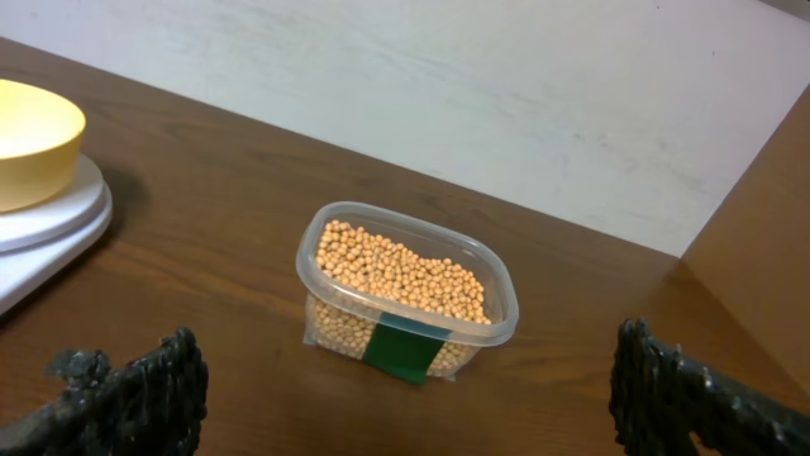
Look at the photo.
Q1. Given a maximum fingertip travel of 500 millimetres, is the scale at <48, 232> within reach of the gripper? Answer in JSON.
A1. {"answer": true}

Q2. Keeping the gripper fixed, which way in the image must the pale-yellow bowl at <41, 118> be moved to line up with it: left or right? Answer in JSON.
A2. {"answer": "right"}

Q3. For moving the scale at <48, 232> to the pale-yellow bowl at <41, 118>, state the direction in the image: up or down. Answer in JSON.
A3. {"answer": "up"}

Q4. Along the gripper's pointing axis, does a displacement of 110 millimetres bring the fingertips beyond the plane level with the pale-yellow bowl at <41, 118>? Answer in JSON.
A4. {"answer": false}

